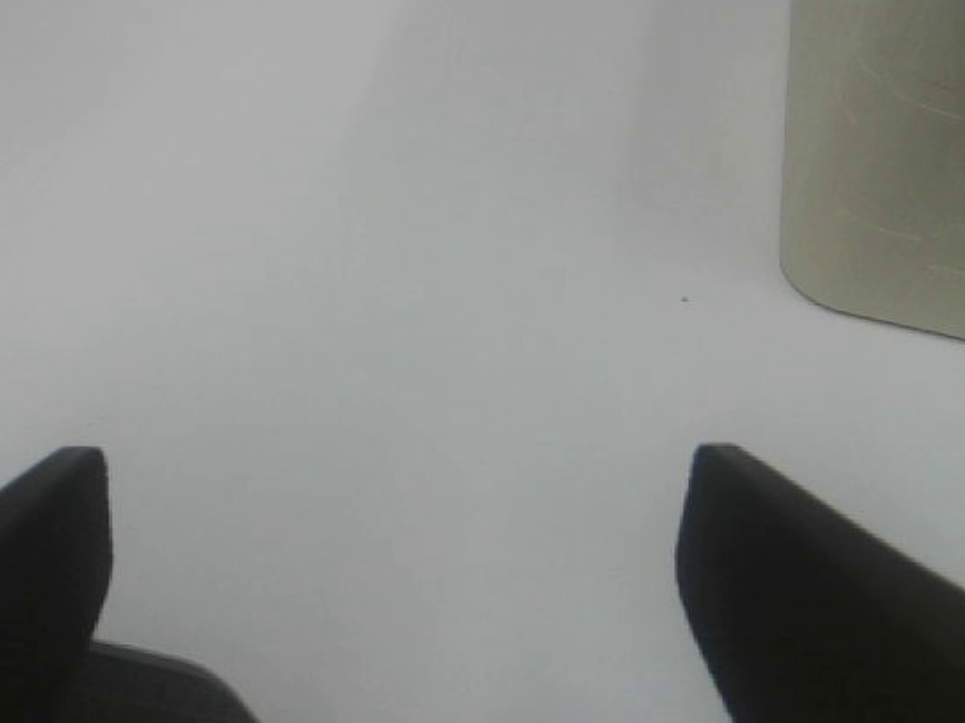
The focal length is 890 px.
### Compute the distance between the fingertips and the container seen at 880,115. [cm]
32.6

